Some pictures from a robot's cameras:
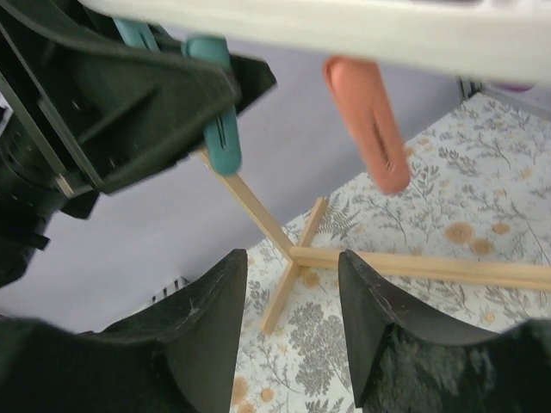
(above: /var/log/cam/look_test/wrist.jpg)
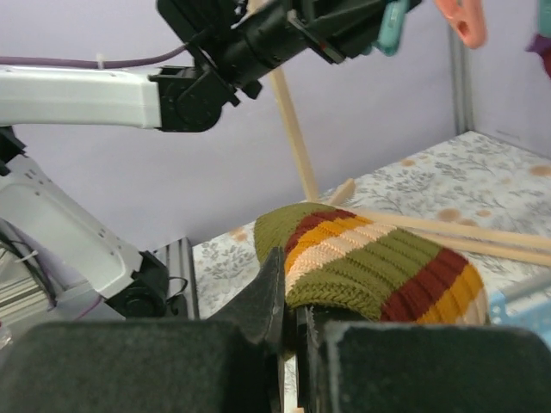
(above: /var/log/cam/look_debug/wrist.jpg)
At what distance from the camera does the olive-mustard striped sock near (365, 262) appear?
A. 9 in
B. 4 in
B
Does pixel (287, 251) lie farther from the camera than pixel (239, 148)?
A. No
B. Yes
A
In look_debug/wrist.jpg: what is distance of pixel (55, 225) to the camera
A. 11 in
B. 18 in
B
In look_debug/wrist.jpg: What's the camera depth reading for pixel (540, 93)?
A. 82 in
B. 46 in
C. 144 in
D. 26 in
D
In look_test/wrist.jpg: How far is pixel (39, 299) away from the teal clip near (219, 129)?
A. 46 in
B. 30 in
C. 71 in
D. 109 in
B
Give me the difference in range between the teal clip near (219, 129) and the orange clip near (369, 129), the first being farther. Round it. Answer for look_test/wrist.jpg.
1 in.
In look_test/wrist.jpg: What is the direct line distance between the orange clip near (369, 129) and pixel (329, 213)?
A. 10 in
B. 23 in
B
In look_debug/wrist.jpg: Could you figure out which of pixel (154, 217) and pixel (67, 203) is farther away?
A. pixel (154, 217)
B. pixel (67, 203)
A
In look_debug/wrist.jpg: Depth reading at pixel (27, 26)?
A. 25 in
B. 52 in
A
